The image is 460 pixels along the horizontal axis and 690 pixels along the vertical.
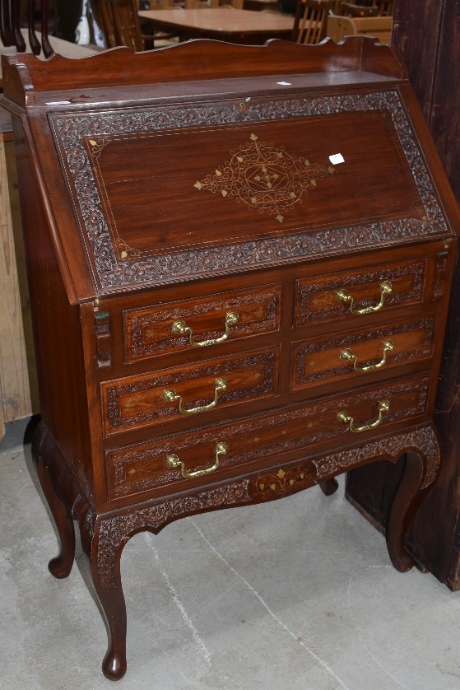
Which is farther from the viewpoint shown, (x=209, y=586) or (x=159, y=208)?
(x=209, y=586)

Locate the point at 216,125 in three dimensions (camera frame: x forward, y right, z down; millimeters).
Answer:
(1667, -28, -473)

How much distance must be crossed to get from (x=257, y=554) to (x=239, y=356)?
0.87m

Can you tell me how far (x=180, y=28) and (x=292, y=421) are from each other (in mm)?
4872

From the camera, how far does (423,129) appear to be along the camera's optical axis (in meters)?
1.87

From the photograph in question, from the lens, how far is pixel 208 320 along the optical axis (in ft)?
5.25

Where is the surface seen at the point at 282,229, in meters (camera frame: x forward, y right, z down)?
(1.64, 0.11, -0.25)

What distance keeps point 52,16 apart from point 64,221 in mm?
6518

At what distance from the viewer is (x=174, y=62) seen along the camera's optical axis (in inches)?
71.8

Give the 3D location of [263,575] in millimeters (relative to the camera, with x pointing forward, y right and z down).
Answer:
(2214, 96, 660)

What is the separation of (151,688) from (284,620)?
404 millimetres

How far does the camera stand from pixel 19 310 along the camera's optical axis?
2.64 meters

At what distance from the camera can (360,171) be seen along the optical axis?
5.82ft

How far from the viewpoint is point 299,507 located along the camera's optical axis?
2525 mm

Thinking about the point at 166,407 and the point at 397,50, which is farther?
the point at 397,50

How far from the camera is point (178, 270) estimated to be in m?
1.53

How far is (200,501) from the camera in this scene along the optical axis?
69.4 inches

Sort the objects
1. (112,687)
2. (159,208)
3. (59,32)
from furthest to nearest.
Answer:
1. (59,32)
2. (112,687)
3. (159,208)

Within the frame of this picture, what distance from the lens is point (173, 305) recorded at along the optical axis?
60.9 inches

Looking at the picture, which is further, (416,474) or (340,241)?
(416,474)

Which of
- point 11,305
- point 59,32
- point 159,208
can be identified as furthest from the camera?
point 59,32

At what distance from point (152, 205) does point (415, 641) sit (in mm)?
1304

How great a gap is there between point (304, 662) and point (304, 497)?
2.33 feet
